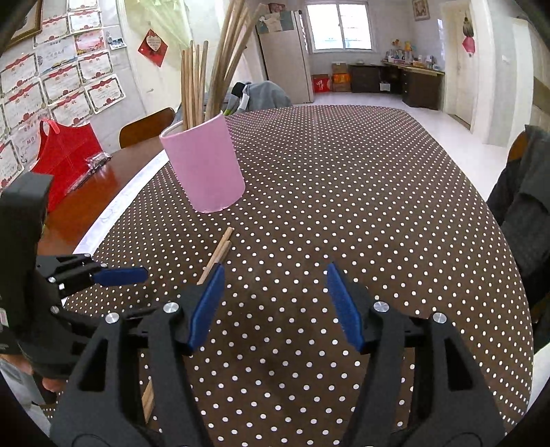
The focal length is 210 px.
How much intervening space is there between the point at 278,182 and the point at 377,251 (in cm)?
16.0

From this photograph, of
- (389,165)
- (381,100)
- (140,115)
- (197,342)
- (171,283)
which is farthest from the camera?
(381,100)

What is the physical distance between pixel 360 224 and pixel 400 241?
0.152ft

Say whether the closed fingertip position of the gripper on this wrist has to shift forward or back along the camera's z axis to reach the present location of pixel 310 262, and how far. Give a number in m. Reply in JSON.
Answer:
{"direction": "forward", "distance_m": 0.058}

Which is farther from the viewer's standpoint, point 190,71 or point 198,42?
point 198,42

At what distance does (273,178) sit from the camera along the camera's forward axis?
0.293m

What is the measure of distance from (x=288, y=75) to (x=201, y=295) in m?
3.668

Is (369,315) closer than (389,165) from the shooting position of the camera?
Yes

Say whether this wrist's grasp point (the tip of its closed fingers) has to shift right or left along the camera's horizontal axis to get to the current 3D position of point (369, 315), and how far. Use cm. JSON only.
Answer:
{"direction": "right", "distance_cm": 3.6}

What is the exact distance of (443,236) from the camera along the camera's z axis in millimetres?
171

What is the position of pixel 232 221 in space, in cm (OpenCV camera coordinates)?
(-4.8, 0.8, 24.5)

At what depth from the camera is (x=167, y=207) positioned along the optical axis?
11.67 inches

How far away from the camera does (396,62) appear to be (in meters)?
2.639

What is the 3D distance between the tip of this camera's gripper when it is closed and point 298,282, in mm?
54

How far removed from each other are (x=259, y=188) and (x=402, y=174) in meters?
0.200

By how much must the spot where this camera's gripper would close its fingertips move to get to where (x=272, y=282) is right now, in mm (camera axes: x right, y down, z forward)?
(-2, 22, 50)

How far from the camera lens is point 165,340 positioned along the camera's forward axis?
0.055m

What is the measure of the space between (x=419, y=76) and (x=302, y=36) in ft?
6.236

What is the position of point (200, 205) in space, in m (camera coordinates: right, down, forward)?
(-0.092, -0.012, 0.260)

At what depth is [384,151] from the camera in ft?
0.996

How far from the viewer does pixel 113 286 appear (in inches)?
7.65

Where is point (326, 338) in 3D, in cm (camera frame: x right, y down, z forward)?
(3.9, 9.1, 13.4)

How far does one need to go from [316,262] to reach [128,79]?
1728mm

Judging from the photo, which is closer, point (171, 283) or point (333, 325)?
point (333, 325)

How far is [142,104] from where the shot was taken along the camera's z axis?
1.257 metres

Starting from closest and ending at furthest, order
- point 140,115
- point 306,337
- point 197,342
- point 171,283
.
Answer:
point 197,342, point 306,337, point 171,283, point 140,115

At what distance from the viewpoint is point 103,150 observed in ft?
3.182
